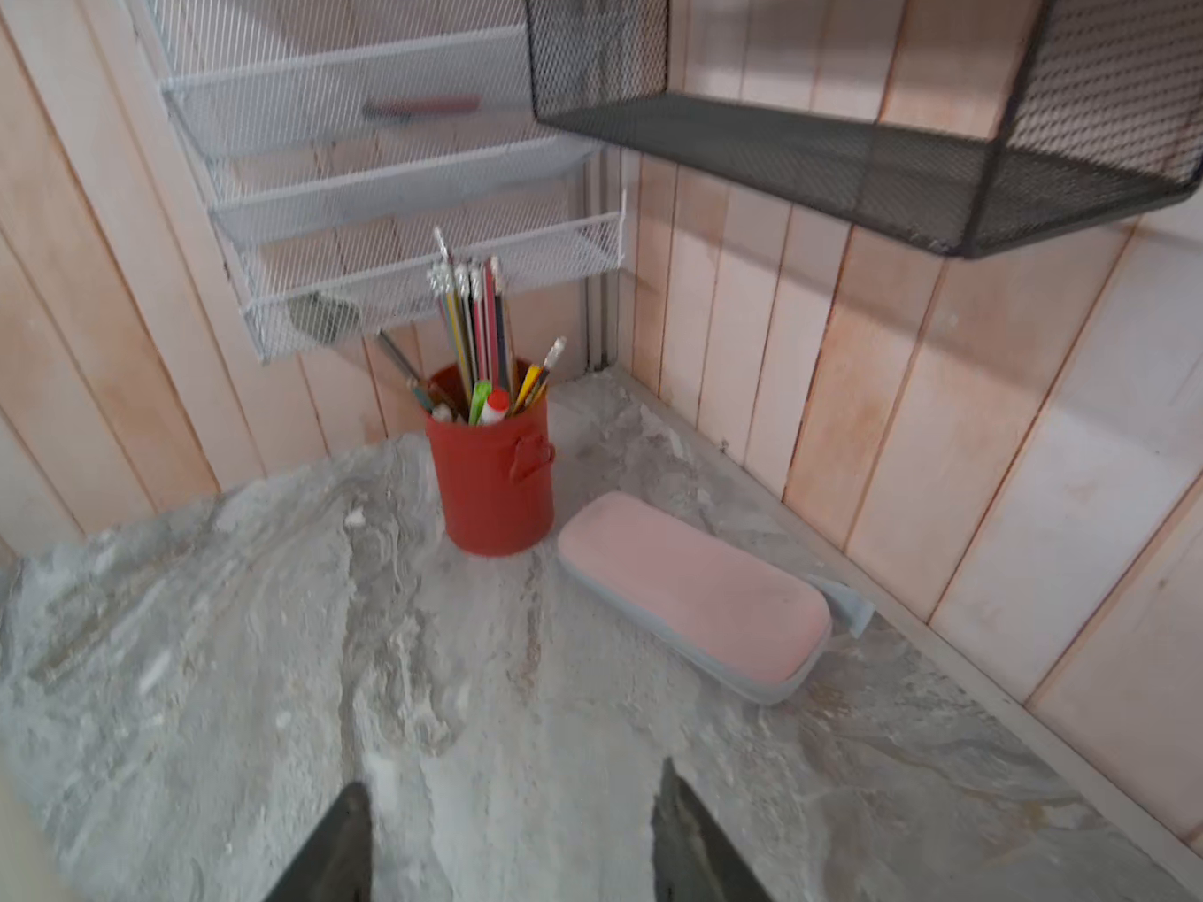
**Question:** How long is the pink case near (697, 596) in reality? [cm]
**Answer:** 17.8 cm

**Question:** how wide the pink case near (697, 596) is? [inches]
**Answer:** 3.0 in

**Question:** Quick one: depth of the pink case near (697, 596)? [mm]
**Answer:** 369 mm

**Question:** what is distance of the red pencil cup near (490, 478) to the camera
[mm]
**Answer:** 423 mm

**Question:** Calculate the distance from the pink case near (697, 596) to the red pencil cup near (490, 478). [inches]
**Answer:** 6.2 in

